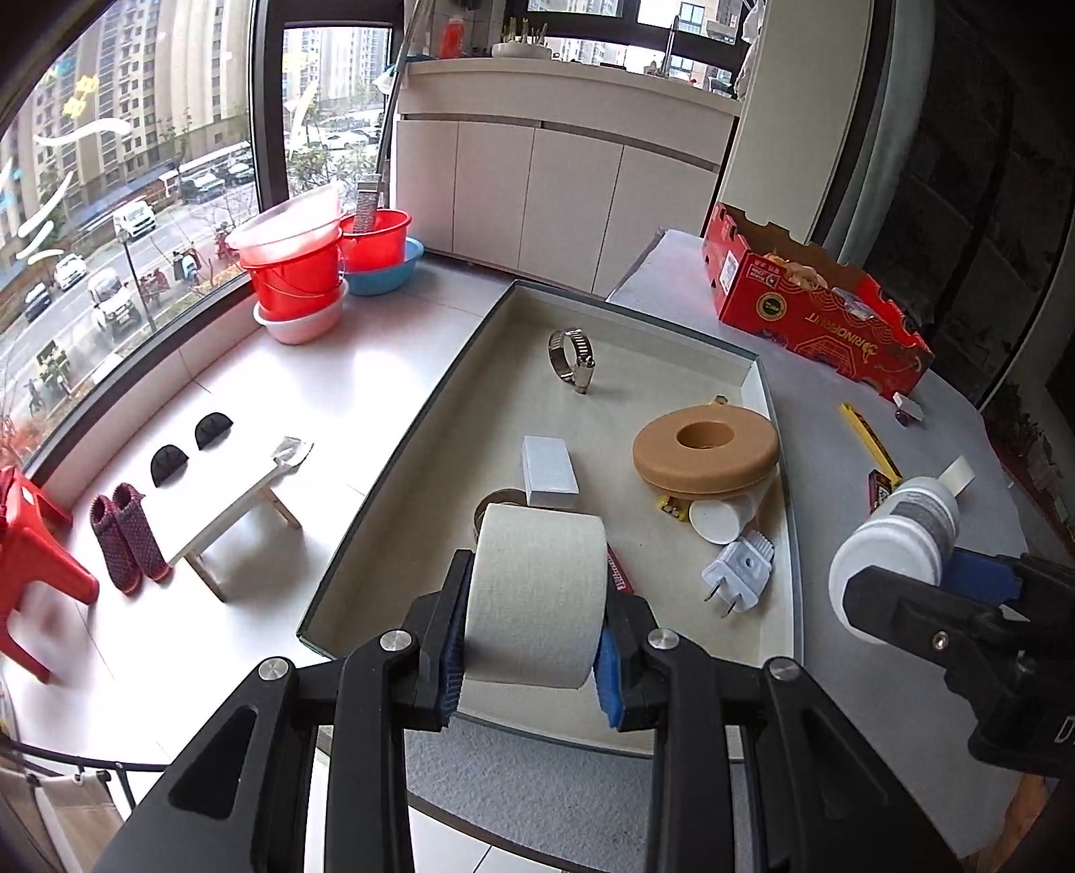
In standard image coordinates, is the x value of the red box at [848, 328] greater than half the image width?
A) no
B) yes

B

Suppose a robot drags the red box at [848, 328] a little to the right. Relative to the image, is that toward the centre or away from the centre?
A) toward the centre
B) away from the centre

B

